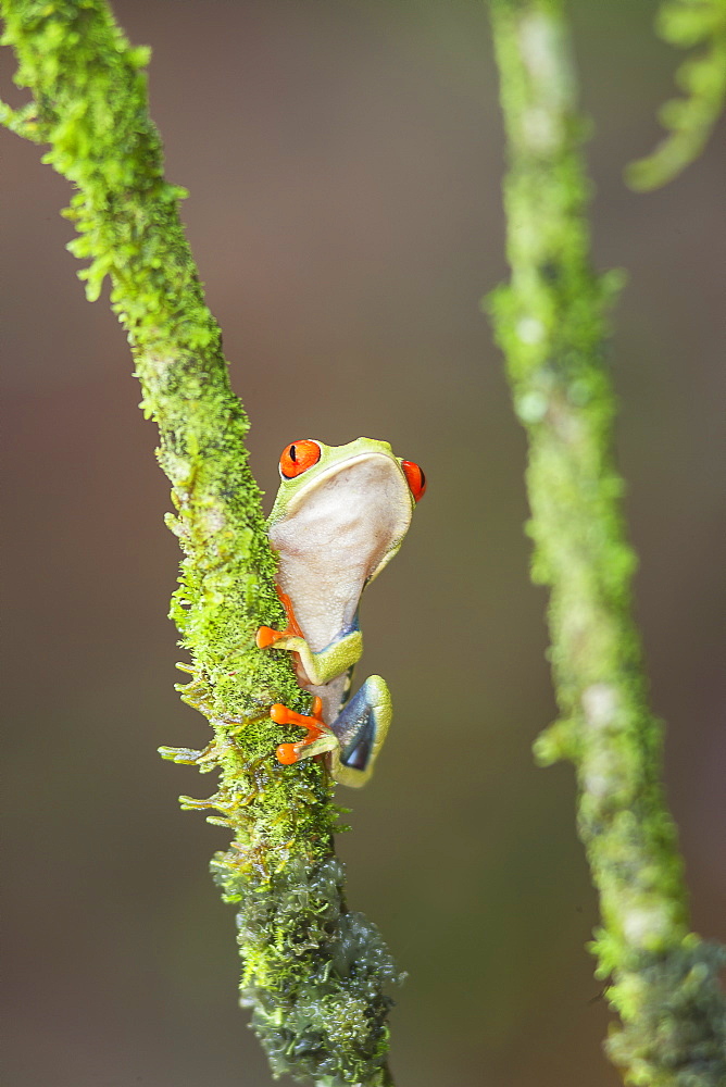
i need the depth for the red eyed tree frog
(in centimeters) 18.3 centimeters
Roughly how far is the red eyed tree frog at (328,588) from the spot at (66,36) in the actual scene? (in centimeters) 8.0 centimeters
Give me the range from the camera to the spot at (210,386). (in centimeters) 15.5 centimeters
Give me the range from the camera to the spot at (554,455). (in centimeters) 16.4 centimeters
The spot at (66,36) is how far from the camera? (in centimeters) 14.2 centimeters
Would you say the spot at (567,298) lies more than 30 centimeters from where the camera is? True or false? false
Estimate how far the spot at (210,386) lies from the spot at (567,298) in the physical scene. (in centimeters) 4.7 centimeters
